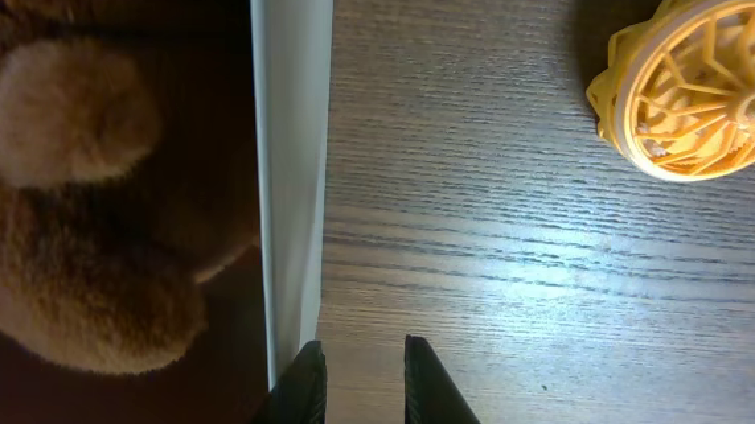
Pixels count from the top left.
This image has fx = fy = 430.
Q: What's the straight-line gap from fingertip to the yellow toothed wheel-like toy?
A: Around 11.2 cm
